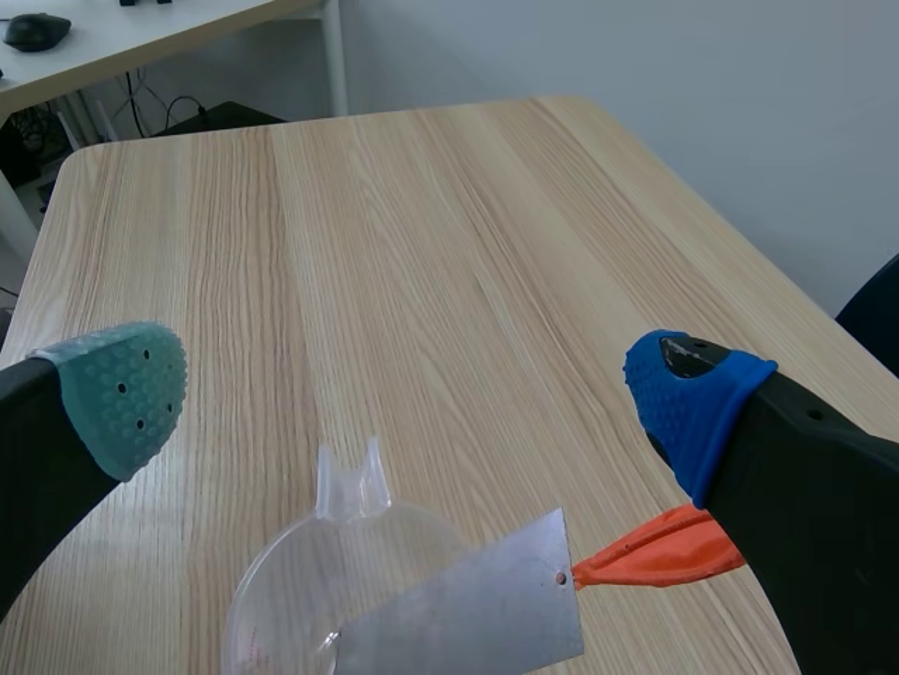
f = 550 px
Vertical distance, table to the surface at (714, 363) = 230 mm
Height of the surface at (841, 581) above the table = 227 mm
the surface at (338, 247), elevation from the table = 0 mm
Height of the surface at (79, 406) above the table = 224 mm
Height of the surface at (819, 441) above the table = 238 mm
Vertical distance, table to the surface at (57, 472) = 219 mm
